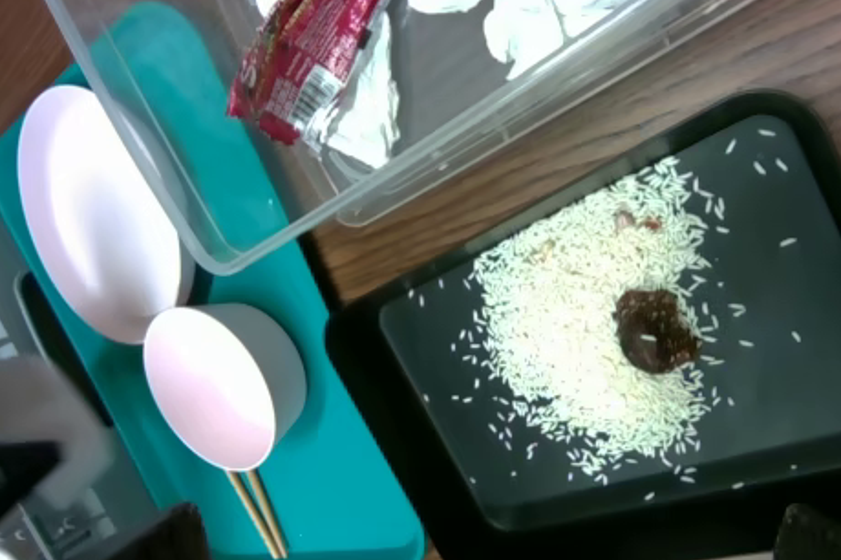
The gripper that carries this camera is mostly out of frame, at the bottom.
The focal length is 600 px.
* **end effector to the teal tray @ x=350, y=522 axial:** 274 mm.
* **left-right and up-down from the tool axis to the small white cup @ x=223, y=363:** 185 mm left / 127 mm down.
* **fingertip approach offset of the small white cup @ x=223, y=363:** 286 mm.
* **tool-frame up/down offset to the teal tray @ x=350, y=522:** 258 mm down.
